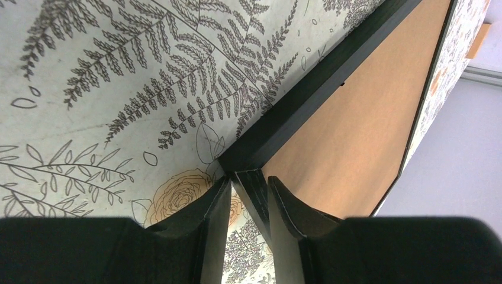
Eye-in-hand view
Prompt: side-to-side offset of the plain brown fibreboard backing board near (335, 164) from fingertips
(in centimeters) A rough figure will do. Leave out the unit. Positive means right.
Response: 8

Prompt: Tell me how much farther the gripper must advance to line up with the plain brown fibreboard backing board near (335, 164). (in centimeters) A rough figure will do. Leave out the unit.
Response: 6

